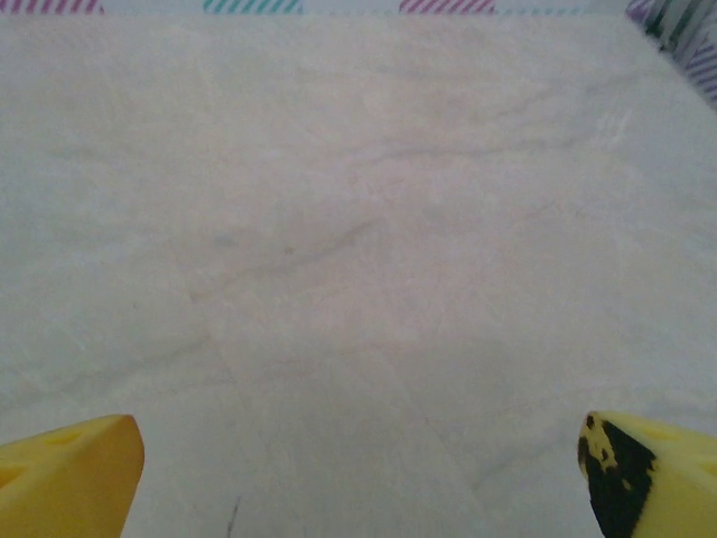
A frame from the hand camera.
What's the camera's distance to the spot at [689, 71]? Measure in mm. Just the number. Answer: 329
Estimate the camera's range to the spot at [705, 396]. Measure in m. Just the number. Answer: 0.174
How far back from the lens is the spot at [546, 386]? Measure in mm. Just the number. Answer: 175
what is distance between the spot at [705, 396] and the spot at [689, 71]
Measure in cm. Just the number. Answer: 27.7
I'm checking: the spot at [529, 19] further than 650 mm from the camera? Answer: Nope
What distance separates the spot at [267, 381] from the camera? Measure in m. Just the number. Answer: 0.175
